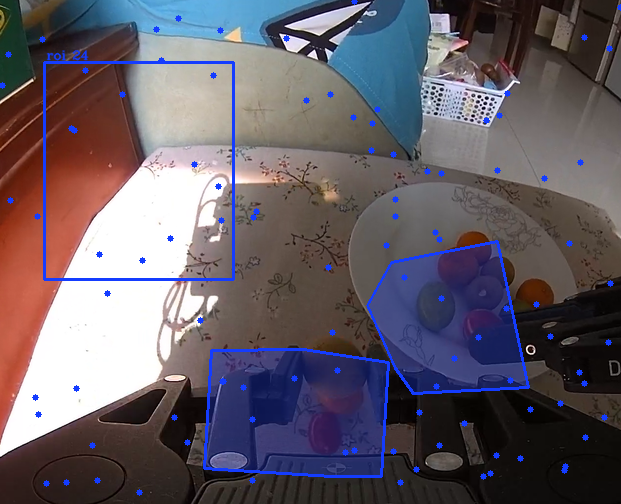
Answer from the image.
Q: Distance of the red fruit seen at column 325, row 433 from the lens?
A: 0.194 m
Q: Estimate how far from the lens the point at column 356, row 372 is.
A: 0.134 m
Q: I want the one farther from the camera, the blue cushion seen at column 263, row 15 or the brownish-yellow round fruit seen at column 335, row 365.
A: the blue cushion
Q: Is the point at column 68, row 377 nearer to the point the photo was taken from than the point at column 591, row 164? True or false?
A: true
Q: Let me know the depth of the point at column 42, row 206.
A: 0.248 m
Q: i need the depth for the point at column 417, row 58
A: 0.311 m
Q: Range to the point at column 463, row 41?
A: 1.204 m
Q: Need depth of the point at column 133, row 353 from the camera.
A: 0.240 m
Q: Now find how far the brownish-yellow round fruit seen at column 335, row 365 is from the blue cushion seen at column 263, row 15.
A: 0.313 m
